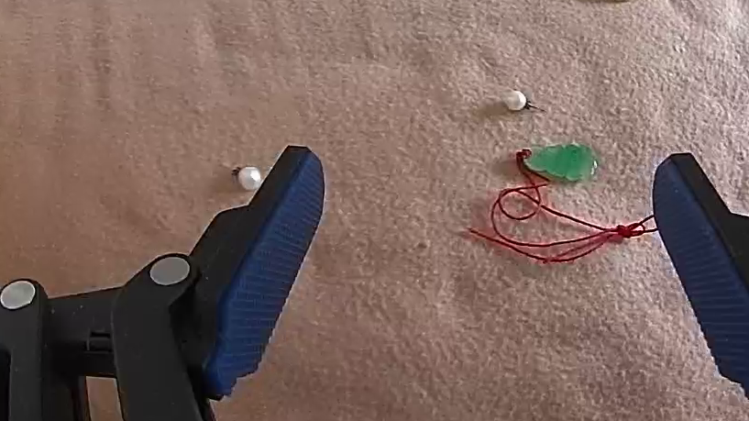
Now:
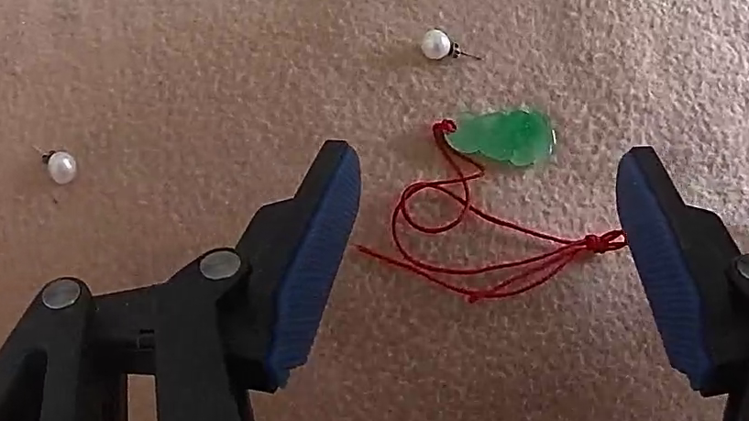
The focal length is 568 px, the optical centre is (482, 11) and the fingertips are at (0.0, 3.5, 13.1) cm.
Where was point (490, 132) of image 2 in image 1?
[553, 158]
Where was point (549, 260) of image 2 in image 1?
[592, 240]
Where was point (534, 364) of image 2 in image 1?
[584, 308]
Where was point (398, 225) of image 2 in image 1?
[495, 215]
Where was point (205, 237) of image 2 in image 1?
[365, 226]
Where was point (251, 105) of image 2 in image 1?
[392, 138]
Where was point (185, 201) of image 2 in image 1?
[347, 201]
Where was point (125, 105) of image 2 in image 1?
[295, 137]
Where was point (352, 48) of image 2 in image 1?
[459, 102]
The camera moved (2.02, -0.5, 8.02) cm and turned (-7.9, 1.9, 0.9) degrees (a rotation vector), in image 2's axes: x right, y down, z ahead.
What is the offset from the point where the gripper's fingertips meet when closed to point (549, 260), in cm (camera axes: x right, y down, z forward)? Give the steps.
In image 1: (592, 240)
Lens distortion: noticeable, but triangulation still works here
Corrected for the turn = (592, 240) rotated by (7.9, -1.9, -0.9) degrees = (571, 151)
Disparity in y = 151 − 260 = -109 px
Pixels from centre = 151 − 11 = 140 px
Depth = (focal length × move down − pixels from centre × move ahead) ÷ disparity = (568 × (-0.5) − 140 × 8.02) ÷ (-109) = (-284 − 1122.8) ÷ (-109) = -1406.8 ÷ (-109) = 12.9 cm
Right of the camera ≈ 1.6 cm
Down from the camera ≈ 6.1 cm
Offset = (right, down, depth) − fingertips = (1.6, 6.1, 12.9) − (0.0, 3.5, 13.1) = (1.6, 2.6, -0.2) cm
If I closed now, would that point be between the fingertips? no
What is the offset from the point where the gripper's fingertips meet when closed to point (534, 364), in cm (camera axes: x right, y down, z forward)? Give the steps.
In image 1: (584, 308)
Lens distortion: noticeable, but triangulation still works here
Corrected for the turn = (584, 308) rotated by (7.9, -1.9, -0.9) degrees = (563, 212)
Disparity in y = 212 − 364 = -152 px
Pixels from centre = 212 − 11 = 201 px
Depth = (focal length × move down − pixels from centre × move ahead) ÷ disparity = (568 × (-0.5) − 201 × 8.02) ÷ (-152) = (-284 − 1612.02) ÷ (-152) = -1896.02 ÷ (-152) = 12.5 cm
Right of the camera ≈ 1.3 cm
Down from the camera ≈ 9.1 cm
Offset = (right, down, depth) − fingertips = (1.3, 9.1, 12.5) − (0.0, 3.5, 13.1) = (1.3, 5.6, -0.6) cm
If I closed now, would that point be between the fingertips? no
